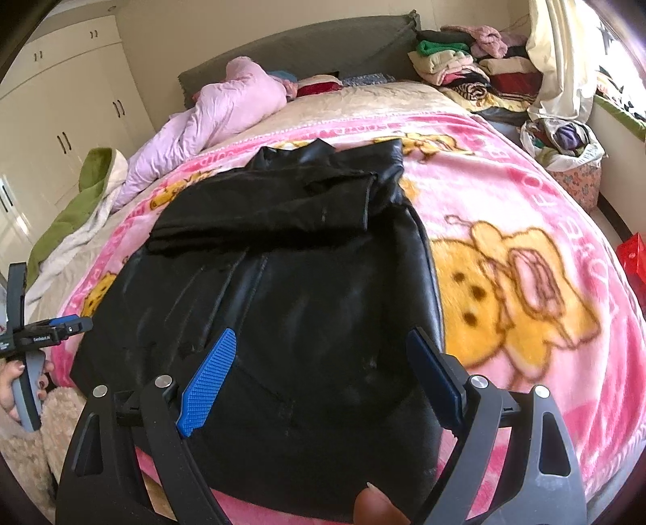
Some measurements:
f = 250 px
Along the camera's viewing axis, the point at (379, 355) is 17 cm out.
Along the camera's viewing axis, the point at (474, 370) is 15 cm out.
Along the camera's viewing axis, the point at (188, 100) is 175 cm out.
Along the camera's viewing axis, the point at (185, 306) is 25 cm out.
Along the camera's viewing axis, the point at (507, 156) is 35 cm out.
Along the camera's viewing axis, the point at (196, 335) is 22 cm out.
